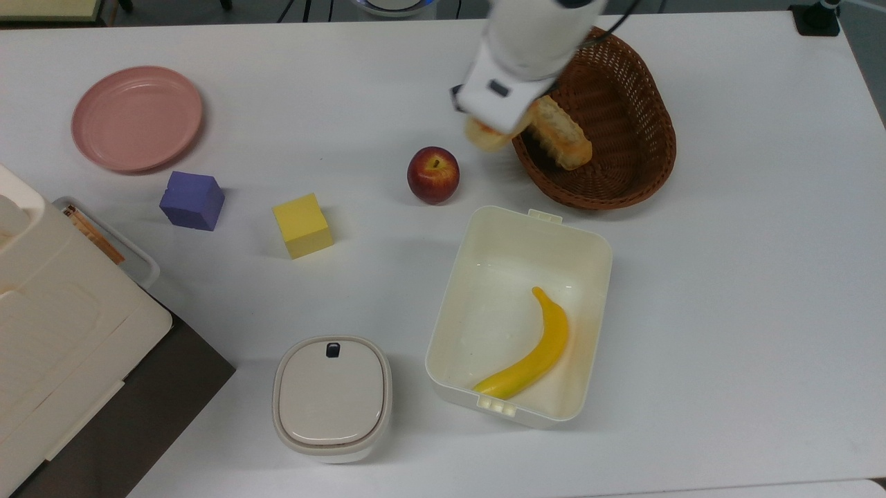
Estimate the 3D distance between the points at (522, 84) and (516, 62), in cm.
2.6
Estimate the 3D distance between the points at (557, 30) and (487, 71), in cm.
10.6
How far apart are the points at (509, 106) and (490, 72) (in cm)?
3.8
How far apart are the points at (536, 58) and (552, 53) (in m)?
0.023
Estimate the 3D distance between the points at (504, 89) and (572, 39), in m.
0.094
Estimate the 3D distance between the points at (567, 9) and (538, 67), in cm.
9.8
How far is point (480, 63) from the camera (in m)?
0.590
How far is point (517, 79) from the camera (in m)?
0.588
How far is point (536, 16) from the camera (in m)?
0.488
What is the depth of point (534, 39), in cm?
51.4
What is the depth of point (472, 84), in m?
0.593
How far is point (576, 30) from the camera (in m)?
0.500
